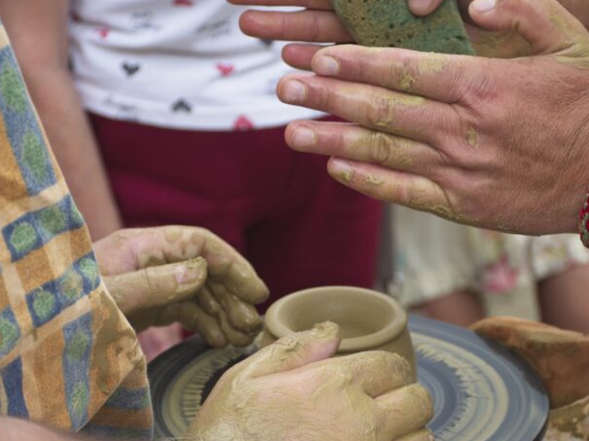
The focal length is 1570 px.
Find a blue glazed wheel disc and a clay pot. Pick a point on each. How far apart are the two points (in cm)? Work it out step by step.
Blue glazed wheel disc: at (445, 369), depth ≈ 95.1 cm
Clay pot: at (345, 311), depth ≈ 93.8 cm
Gap in the image plane ≈ 7.0 cm
Depth gap = 95.1 − 93.8 = 1.3 cm
Distance = √(gap in the image plane² + depth gap²) = √(7.0² + 1.3²) = 7.1 cm
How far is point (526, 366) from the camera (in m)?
0.95
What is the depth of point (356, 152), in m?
0.84
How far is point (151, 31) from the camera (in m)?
1.12
